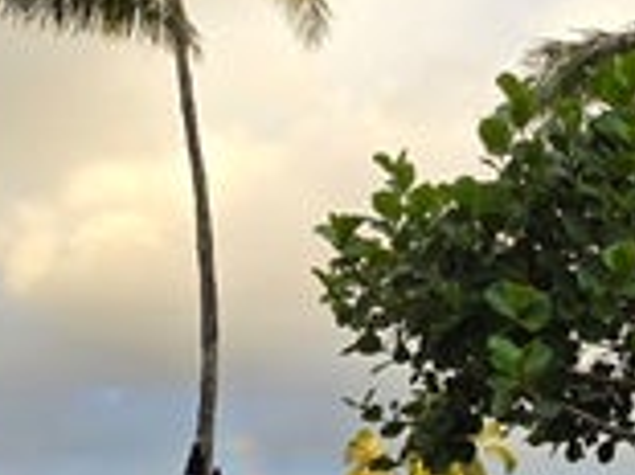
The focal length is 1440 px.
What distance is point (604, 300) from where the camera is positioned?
525cm

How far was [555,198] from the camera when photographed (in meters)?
5.59

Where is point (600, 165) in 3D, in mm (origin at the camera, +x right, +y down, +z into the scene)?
(1081, -270, 5497)

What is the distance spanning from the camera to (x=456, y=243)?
5.64m

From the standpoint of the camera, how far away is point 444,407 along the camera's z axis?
20.0ft

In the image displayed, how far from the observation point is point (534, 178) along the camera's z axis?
18.3 ft

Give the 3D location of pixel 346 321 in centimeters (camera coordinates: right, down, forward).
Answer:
(12, 37, 617)

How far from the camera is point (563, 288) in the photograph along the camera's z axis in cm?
555

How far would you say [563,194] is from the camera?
556 centimetres

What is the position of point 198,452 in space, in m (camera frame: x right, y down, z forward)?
(-1.11, 2.02, 13.34)

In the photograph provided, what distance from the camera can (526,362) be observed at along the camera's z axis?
16.4ft

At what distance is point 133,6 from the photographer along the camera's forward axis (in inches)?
559
